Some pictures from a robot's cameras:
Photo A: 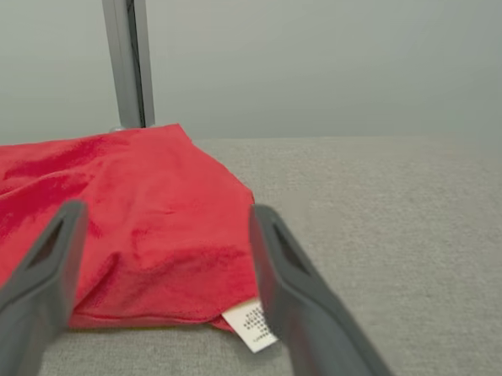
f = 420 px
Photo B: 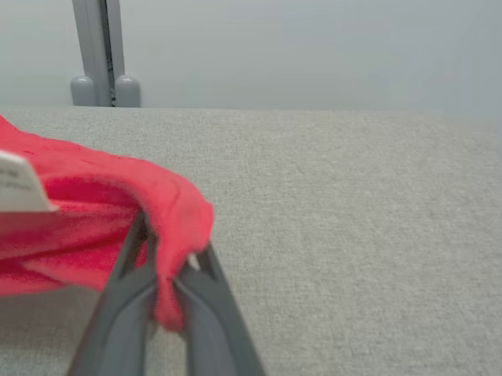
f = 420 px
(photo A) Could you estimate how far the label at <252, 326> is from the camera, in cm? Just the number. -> 22.5
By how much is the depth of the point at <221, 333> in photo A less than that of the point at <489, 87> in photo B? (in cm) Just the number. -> 46.2
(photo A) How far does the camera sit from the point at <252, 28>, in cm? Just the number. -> 65.6
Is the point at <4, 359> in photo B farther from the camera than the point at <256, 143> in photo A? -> no
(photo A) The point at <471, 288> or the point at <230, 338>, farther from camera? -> point at <471, 288>
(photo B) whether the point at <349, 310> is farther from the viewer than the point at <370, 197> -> no
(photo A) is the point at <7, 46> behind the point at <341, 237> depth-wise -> yes
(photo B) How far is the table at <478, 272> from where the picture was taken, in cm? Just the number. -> 26.7
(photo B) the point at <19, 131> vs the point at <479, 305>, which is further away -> point at <19, 131>
